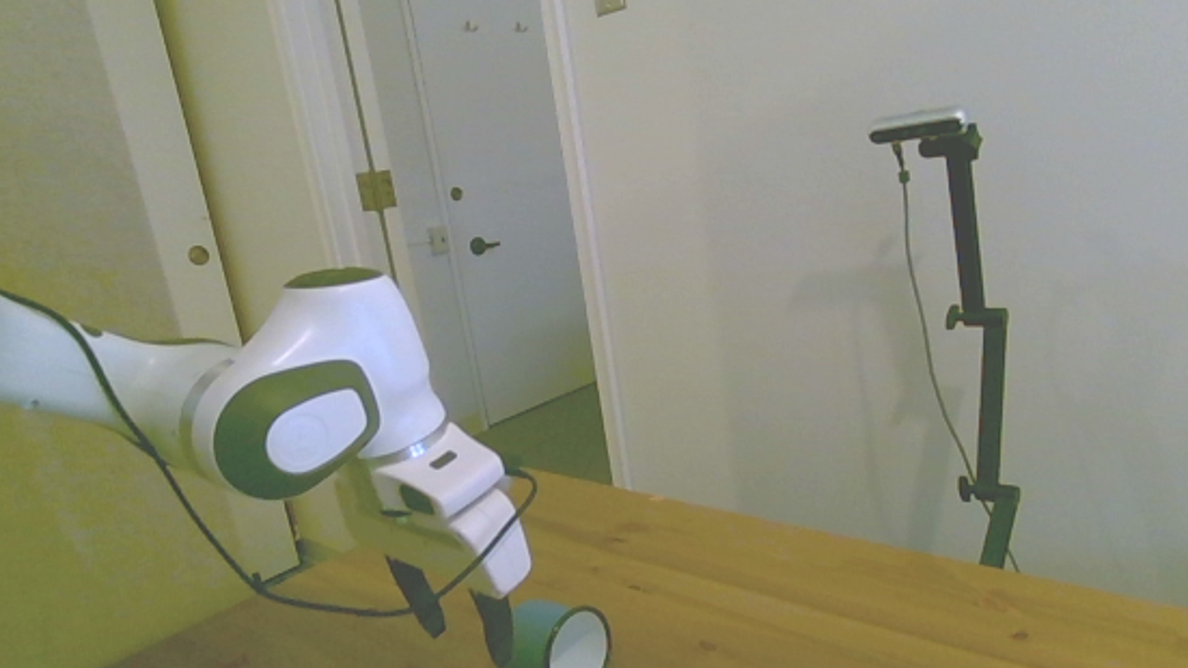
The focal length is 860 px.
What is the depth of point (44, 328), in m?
0.53
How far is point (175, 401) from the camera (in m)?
0.57
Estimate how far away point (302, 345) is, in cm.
56.7
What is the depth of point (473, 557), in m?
0.64
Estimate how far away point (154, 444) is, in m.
0.59
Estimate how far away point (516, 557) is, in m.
0.65
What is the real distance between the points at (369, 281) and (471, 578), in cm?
23.7
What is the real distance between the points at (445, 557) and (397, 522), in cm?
5.8
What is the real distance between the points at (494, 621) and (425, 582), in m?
0.10
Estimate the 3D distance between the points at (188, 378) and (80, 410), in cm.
6.8
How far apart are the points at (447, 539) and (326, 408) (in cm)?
15.5
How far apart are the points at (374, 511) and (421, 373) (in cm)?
15.5
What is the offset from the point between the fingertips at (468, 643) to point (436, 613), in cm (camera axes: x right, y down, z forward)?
-3.3, -2.1, 1.9
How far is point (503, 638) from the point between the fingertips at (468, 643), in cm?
5.6
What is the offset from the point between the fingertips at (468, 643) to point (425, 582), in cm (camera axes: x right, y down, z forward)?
-3.9, -5.2, 0.6
